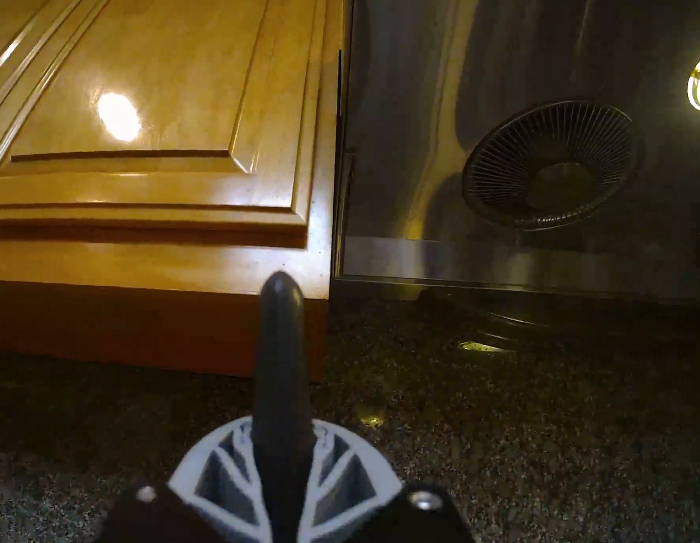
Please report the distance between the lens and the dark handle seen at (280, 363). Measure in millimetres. 105 millimetres
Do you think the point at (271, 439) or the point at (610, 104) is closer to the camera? the point at (271, 439)
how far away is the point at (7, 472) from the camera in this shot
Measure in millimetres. 434 millimetres
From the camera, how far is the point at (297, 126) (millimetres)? 384 millimetres
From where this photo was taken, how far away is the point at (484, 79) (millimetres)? 384 millimetres
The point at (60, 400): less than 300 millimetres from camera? no
